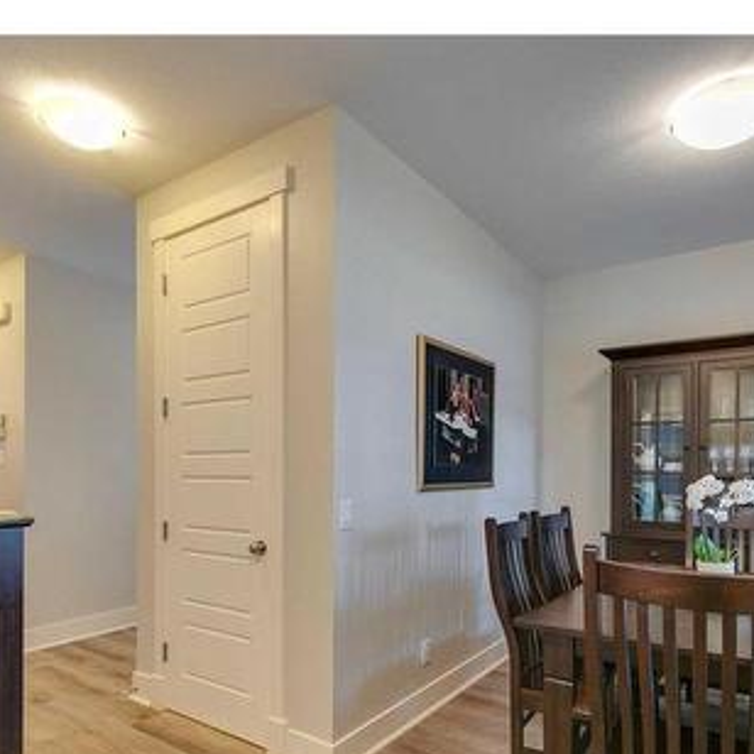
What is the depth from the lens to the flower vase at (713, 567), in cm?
216.8
